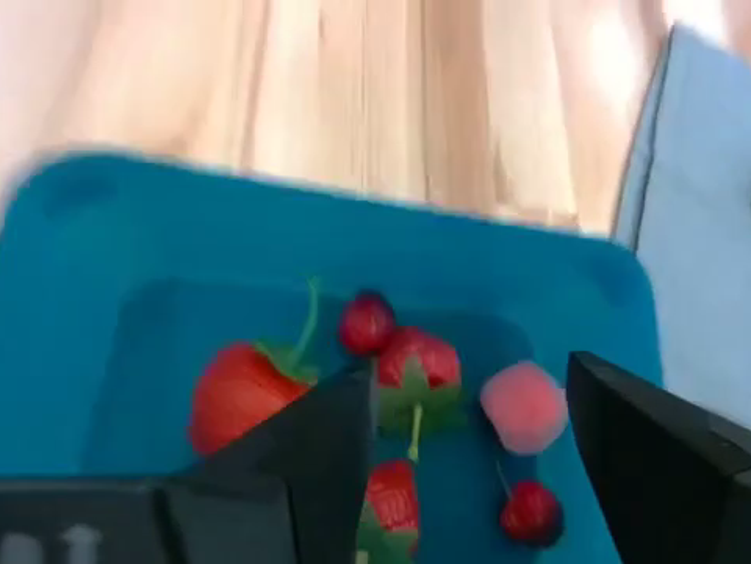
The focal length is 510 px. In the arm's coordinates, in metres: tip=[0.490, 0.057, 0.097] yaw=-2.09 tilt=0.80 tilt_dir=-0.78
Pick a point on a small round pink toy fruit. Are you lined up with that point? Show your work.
Small round pink toy fruit: pixel (523, 401)
Spot straight below the gripper: (397, 427)
Gap right in the picture ≈ 0.044 m
Gap up in the picture ≈ 0.009 m
Picture right, in the arm's axes = (cos(yaw), sin(yaw)) = (cos(-2.09), sin(-2.09)) = (-0.496, -0.868)
Picture up, in the arm's axes = (-sin(yaw), cos(yaw)) = (0.868, -0.496)
Move = gap right × picture right + gap up × picture up = 0.044 × (-0.496, -0.868) + 0.009 × (0.868, -0.496) = (-0.014, -0.043) m
New position = tip + move = (0.490, 0.057) + (-0.014, -0.043) = (0.476, 0.014) m
Distance to move = √((-0.014)² + (-0.043)²) = 0.045 m
Lined up (within 0.02 m)? 0.045 ≥ 0.02, so no
